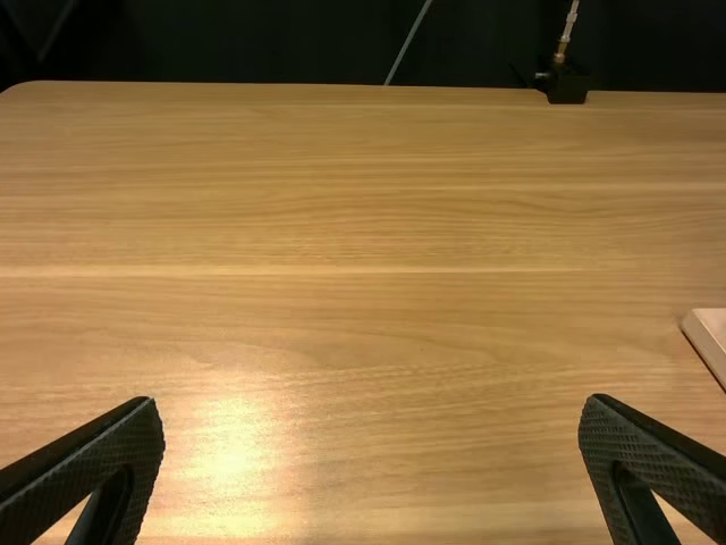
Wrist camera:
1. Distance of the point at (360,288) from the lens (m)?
Roughly 0.299 m from the viewpoint.
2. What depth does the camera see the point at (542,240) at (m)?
Somewhere near 0.345 m.
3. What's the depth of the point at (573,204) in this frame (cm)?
I'd say 38.3 cm.
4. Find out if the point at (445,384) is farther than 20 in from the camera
Nope.
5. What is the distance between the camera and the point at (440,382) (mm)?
It's about 247 mm away.
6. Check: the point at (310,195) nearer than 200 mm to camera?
Nope.
